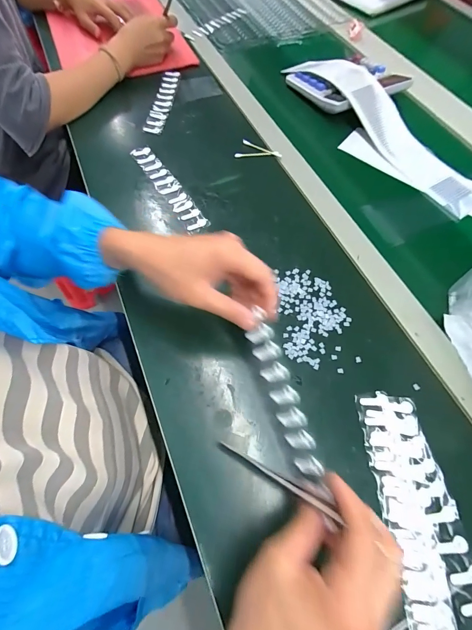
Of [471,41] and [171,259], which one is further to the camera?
[471,41]

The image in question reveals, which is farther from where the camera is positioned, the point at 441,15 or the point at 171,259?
the point at 441,15

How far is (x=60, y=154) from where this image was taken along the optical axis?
2.252 ft

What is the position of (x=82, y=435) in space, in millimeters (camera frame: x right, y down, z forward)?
(-155, 118, 323)

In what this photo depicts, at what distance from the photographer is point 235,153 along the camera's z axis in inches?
19.31

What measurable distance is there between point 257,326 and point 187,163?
12.91 inches

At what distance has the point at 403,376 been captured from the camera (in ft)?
1.199

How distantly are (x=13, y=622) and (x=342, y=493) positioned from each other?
218mm

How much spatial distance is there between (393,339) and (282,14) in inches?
34.09

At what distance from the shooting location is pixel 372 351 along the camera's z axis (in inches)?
14.66

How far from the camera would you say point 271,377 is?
0.307 meters

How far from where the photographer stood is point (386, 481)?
32.1 cm

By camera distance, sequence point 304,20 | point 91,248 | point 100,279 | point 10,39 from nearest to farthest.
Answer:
point 91,248, point 100,279, point 10,39, point 304,20

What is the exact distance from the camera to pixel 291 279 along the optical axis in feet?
1.329

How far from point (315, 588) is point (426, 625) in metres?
0.138

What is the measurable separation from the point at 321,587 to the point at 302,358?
193 mm

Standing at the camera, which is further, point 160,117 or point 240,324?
point 160,117

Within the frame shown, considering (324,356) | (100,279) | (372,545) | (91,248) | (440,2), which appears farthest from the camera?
(440,2)

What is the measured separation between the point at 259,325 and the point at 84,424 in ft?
0.681

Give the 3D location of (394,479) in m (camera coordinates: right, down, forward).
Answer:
(0.149, 0.152, 0.321)

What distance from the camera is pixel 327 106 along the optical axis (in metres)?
0.550

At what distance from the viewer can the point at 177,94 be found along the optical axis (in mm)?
554

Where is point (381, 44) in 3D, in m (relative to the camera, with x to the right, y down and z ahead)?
(0.363, -0.678, 0.738)
